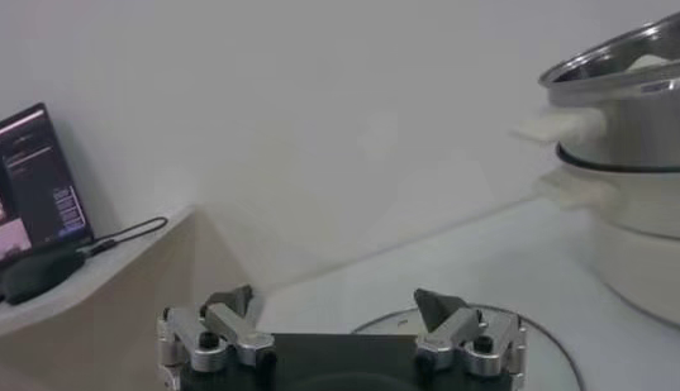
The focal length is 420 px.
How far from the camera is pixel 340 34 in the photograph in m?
0.647

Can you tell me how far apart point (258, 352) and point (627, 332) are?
364mm

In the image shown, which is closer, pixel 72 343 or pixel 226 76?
pixel 226 76

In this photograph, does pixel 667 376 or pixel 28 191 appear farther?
pixel 28 191

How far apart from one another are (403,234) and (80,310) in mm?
657

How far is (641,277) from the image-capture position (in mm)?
361

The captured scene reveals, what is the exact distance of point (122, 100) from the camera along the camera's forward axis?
2.295 ft

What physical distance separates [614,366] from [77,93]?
83.3 centimetres

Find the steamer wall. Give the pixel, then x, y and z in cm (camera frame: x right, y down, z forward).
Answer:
(646, 123), at (20.9, -4.9, 29.3)

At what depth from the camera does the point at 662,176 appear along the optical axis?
297mm

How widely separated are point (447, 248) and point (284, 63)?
38.7cm

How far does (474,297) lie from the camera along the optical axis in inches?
19.94

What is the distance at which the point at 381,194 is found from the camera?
27.86 inches

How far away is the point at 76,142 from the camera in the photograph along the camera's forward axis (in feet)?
2.379

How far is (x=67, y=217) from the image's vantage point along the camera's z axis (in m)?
0.715

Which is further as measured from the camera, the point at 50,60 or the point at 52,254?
the point at 50,60

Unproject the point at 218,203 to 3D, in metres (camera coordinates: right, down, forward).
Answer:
(-0.218, 0.013, 0.734)

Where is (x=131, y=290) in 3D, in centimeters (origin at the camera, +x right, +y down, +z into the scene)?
(-40.7, 18.5, 78.9)
